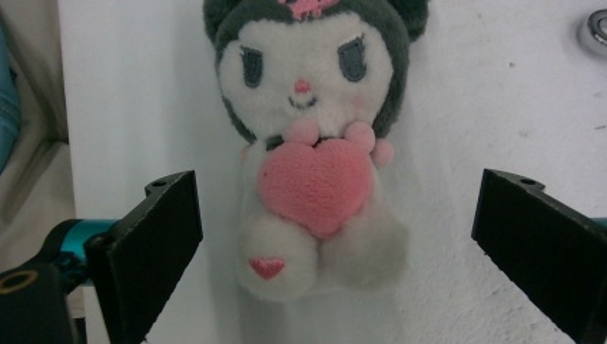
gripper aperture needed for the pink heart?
2.6 cm
